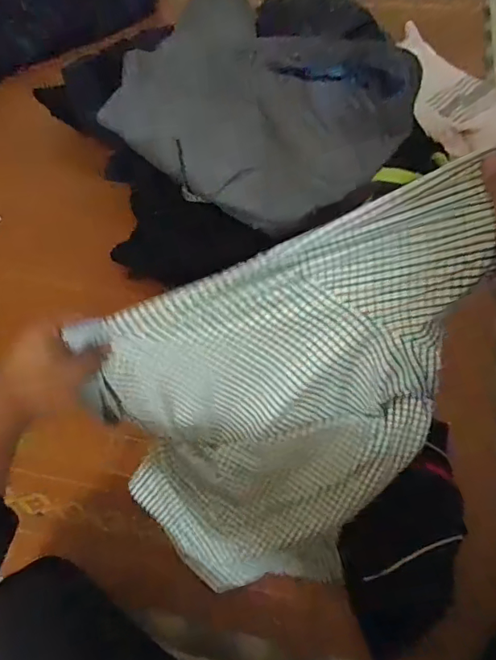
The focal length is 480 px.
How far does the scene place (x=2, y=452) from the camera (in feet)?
1.191

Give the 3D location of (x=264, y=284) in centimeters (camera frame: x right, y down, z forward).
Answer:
(1.5, -4.1, 46.3)

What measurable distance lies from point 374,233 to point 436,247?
0.176 ft

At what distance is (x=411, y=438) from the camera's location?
1.709ft

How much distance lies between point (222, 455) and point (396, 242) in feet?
0.962

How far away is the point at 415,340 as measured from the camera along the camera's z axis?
462mm

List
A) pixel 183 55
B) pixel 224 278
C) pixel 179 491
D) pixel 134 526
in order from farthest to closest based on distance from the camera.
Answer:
pixel 183 55 > pixel 134 526 > pixel 179 491 > pixel 224 278

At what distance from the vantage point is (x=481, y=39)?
1.382 metres

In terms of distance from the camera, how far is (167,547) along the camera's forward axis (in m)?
0.653

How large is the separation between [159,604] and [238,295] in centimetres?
45.2

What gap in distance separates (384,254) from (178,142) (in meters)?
0.507

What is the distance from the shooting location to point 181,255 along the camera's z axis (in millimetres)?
911

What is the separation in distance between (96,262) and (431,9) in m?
1.153

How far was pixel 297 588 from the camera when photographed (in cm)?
60.0

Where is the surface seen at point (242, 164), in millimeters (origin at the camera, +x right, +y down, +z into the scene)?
(-11, -276, 854)

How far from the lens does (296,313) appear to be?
47.3cm

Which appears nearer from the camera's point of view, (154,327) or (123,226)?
(154,327)

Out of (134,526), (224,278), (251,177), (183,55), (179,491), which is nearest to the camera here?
(224,278)

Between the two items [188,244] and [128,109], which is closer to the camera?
[128,109]

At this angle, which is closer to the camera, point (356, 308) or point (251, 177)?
point (356, 308)

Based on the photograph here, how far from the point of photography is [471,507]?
64.3 cm

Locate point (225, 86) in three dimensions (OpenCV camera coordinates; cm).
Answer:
(-3.7, -37.3, 79.3)

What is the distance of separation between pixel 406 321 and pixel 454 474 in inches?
12.81
